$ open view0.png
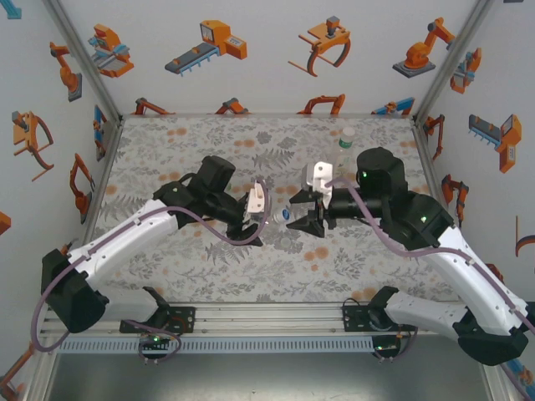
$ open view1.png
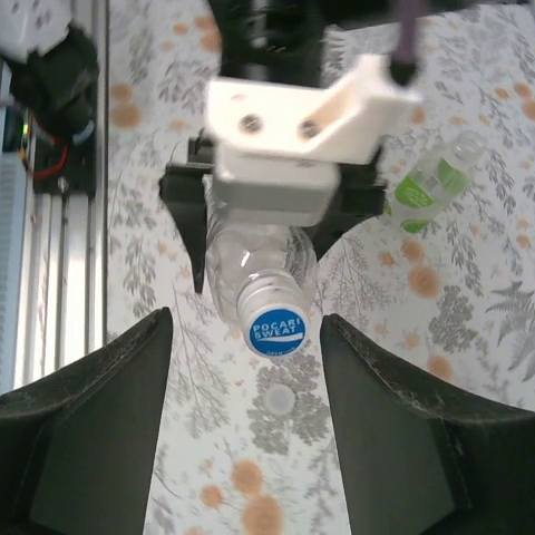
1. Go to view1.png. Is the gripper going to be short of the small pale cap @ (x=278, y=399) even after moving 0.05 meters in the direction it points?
Yes.
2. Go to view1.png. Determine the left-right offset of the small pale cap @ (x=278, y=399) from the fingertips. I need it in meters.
0.031 meters to the right.
